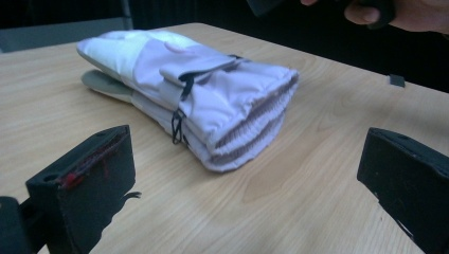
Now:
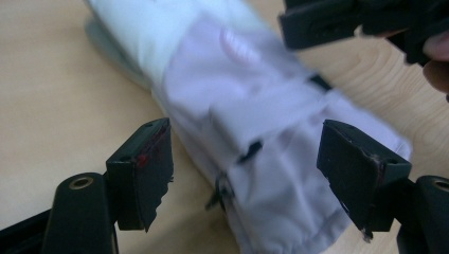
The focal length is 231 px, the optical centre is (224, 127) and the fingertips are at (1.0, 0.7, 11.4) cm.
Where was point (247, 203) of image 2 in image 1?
[191, 114]
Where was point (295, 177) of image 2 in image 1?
[223, 98]
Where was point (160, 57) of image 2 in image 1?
[130, 63]
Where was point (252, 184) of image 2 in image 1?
[193, 103]
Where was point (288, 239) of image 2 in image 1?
[219, 121]
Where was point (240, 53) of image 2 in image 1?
[178, 47]
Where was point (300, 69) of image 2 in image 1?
[222, 53]
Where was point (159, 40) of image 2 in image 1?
[128, 56]
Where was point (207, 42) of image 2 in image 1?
[157, 49]
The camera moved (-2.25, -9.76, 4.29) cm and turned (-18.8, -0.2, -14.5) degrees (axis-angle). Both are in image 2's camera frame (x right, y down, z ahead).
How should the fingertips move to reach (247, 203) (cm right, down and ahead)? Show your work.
Match in image 1: (191, 114)
Lens distortion: small
Corrected for the turn = (191, 114) rotated by (18.8, 0.2, 14.5) degrees = (204, 26)
Shift in y = 26 - 203 = -177 px
Pixels from centre = 26 - 127 = -101 px
Depth = (focal length · move down - pixels from centre · move ahead) / shift = (231 · (-9.76) - (-101) · 4.29) / (-177) = (-2254.56 - (-433.29)) / (-177) = -1821.27 / (-177) = 10.3 cm
Right of the camera = (x - centre x) · depth / focal length = (247 - 224) · 10.3 / 231 = 1.0 cm
Down from the camera = (y - centre y) · depth / focal length = (203 - 127) · 10.3 / 231 = 3.4 cm
From the fingertips = (right, down, depth) - fingertips = (1.0, 3.4, 10.3) - (1.0, 0.7, 11.4) = (0.0, 2.7, -1.1) cm
Between the fingers? no
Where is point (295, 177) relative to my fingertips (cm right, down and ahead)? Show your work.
Match in image 1: (223, 98)
Lens distortion: small
Corrected for the turn = (223, 98) rotated by (18.8, 0.2, 14.5) degrees = (242, 16)
Shift in y = 16 - 177 = -161 px
Pixels from centre = 16 - 127 = -111 px
Depth = (focal length · move down - pixels from centre · move ahead) / shift = (231 · (-9.76) - (-111) · 4.29) / (-161) = (-2254.56 - (-476.19)) / (-161) = -1778.37 / (-161) = 11.0 cm
Right of the camera = (x - centre x) · depth / focal length = (295 - 224) · 11.0 / 231 = 3.4 cm
Down from the camera = (y - centre y) · depth / focal length = (177 - 127) · 11.0 / 231 = 2.4 cm
From the fingertips = (right, down, depth) - fingertips = (3.4, 2.4, 11.0) - (1.0, 0.7, 11.4) = (2.4, 1.7, -0.4) cm
Between the fingers? maybe
